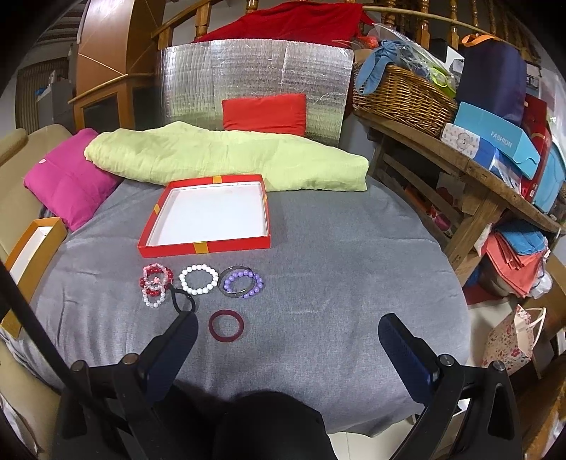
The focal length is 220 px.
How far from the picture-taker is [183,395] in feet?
0.692

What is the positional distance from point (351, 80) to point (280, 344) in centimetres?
114.3

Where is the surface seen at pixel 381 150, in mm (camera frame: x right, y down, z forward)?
(532, -552, 1049)

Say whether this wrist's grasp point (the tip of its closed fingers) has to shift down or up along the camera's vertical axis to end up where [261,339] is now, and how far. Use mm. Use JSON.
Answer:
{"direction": "down", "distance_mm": 86}

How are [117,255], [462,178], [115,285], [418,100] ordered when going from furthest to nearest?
[418,100] > [462,178] > [117,255] > [115,285]

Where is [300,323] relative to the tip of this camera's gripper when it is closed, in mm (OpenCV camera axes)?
(19, 69, 169)

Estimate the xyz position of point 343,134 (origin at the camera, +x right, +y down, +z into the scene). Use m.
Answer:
(0.314, -0.633, 1.058)

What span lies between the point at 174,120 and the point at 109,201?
0.706m

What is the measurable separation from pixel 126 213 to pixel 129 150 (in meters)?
0.192

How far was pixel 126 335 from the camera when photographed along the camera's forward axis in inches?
9.69

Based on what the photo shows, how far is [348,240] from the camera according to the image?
45.0 centimetres

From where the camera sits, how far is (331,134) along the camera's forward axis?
101.5 cm

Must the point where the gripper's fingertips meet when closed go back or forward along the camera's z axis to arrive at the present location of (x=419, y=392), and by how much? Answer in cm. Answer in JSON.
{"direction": "back", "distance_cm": 7.0}

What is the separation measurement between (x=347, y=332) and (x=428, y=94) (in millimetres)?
800

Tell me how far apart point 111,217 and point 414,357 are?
2.104 ft

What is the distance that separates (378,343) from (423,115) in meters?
0.763

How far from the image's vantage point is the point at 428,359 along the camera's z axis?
64 mm

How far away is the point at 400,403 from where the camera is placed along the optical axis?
0.783 feet

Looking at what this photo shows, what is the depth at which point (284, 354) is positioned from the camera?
0.264 meters

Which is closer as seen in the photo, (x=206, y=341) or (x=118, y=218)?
(x=206, y=341)

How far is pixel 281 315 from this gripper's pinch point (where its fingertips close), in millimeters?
186

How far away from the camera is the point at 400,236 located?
486 mm

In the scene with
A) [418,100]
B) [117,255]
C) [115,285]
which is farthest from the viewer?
[418,100]

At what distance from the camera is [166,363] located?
71mm

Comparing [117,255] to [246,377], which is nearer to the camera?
[246,377]

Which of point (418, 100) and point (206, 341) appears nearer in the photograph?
point (206, 341)

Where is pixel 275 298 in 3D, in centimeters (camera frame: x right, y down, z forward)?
(-1.8, 7.5, 32.6)
